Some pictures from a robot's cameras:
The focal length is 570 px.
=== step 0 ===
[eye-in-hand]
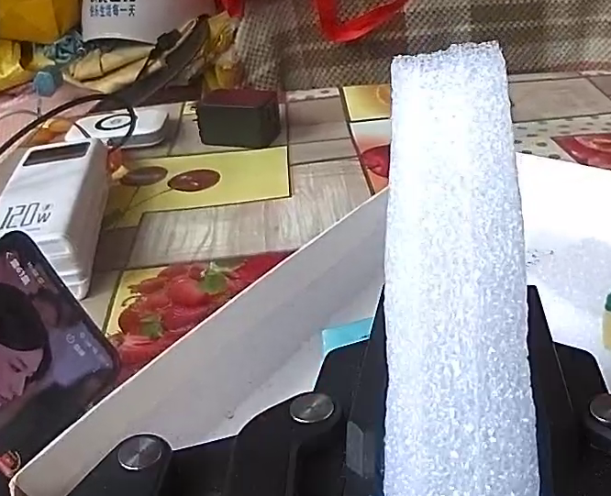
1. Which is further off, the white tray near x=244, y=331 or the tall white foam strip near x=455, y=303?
white tray
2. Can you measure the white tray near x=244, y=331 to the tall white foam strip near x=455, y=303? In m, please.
0.148
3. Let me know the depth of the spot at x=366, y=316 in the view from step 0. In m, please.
0.264
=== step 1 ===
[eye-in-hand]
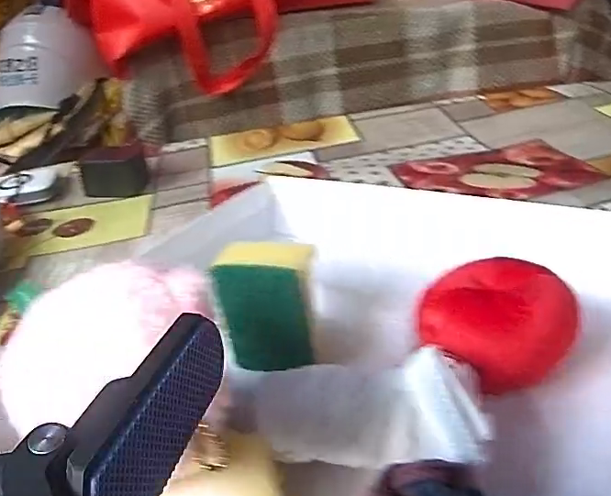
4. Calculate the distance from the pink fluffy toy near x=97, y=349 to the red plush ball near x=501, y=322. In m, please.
0.147
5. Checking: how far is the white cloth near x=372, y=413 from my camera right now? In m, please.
0.196
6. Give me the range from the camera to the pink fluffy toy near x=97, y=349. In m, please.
0.143
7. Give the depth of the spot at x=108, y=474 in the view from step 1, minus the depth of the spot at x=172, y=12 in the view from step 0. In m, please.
-0.656
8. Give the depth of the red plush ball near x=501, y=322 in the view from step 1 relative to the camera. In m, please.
0.209
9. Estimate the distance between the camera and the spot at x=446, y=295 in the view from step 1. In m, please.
0.229
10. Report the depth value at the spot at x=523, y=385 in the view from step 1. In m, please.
0.214
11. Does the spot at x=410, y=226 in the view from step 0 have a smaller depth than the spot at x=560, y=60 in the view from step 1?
Yes.
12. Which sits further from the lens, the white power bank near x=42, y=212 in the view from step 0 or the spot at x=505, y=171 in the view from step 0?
white power bank near x=42, y=212 in the view from step 0
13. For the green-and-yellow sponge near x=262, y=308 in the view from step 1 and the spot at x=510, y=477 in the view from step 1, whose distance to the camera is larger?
green-and-yellow sponge near x=262, y=308 in the view from step 1
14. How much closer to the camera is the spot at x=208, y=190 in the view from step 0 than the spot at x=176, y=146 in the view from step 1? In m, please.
0.210
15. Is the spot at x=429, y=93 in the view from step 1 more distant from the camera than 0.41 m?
Yes.
